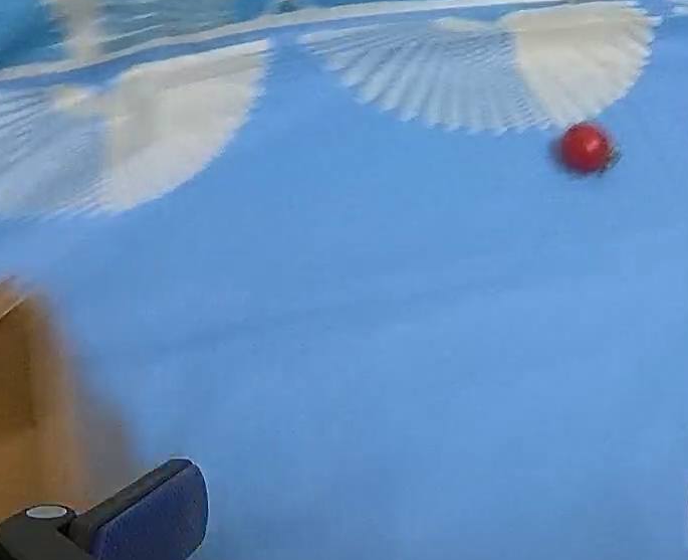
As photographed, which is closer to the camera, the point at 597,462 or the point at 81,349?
the point at 597,462

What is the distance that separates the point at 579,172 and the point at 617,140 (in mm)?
44

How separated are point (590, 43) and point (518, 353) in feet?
0.899

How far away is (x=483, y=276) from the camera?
420mm

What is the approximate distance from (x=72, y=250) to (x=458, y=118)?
0.267 metres

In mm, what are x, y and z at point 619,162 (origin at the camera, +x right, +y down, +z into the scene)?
(178, -78, 460)

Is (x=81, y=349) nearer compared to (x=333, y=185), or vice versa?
(x=81, y=349)

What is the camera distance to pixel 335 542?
0.342m

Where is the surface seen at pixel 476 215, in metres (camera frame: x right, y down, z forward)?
(0.079, -0.039, 0.444)

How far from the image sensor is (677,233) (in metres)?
0.427

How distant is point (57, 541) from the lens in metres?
0.091

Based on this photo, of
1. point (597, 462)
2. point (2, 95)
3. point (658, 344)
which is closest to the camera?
point (597, 462)

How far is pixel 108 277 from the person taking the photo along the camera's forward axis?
44.0cm

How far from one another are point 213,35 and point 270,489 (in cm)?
33.9

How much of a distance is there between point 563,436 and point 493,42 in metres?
0.306

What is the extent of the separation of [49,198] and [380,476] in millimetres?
290

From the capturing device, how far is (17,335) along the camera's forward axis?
29.2cm

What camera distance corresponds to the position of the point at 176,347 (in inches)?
16.17

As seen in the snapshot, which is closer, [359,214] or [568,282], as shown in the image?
[568,282]

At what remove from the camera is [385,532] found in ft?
1.128

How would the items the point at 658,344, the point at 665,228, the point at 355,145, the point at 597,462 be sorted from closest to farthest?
1. the point at 597,462
2. the point at 658,344
3. the point at 665,228
4. the point at 355,145

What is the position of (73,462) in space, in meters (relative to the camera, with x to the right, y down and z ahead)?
(-0.097, 0.063, 0.248)

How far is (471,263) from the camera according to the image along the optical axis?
425 mm
